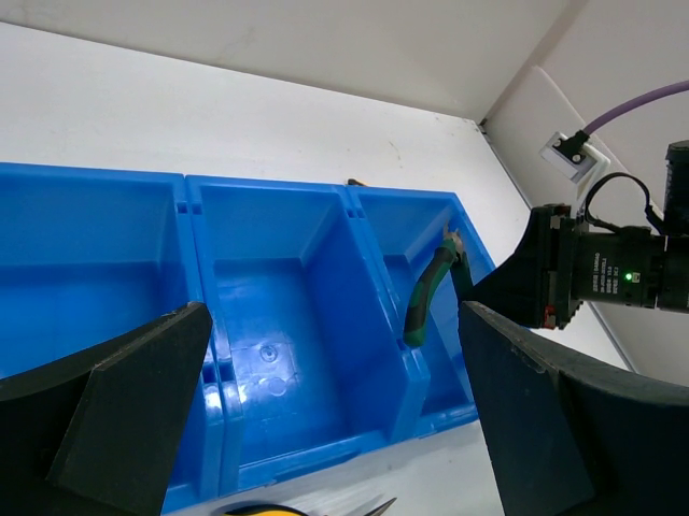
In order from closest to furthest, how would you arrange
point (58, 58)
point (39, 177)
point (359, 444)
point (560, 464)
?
point (560, 464), point (39, 177), point (359, 444), point (58, 58)

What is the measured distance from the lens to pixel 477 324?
0.431 feet

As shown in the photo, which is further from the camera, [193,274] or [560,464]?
[193,274]

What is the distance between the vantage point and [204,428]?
0.824 feet

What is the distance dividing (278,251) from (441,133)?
0.486m

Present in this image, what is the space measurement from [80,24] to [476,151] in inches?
26.04

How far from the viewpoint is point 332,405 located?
0.401 m

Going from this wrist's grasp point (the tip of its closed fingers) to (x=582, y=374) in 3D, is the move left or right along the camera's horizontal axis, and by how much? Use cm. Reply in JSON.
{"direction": "right", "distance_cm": 5.1}

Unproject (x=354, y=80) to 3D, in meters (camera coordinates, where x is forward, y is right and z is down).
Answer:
(0.725, 0.013, -0.318)

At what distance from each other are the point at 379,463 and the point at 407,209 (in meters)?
0.263

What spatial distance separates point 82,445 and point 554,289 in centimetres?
33.3

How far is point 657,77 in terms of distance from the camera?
64.6 cm

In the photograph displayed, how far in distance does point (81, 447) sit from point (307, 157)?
21.49 inches

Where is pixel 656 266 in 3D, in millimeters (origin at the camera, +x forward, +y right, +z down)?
(295, 218, 1)

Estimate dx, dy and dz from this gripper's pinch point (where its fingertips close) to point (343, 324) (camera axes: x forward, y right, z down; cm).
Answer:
(25.5, 0.3, 4.1)

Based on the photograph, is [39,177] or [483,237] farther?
[483,237]

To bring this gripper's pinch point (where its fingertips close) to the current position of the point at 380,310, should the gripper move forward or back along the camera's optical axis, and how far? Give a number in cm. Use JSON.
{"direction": "forward", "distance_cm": 20.4}

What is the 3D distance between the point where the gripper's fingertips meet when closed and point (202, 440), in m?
0.161

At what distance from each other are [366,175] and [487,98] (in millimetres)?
411

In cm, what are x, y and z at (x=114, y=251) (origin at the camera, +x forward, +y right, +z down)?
(37.3, -20.7, -1.2)

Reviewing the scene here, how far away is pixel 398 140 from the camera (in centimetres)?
71.9

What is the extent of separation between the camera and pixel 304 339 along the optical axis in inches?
16.91

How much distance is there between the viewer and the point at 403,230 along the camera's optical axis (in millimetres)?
505

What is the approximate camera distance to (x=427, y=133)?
77.5 cm

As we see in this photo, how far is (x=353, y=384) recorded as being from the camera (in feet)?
1.292

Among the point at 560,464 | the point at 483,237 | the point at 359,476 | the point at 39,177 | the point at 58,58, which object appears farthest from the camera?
the point at 483,237

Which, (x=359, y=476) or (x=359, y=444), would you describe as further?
(x=359, y=476)
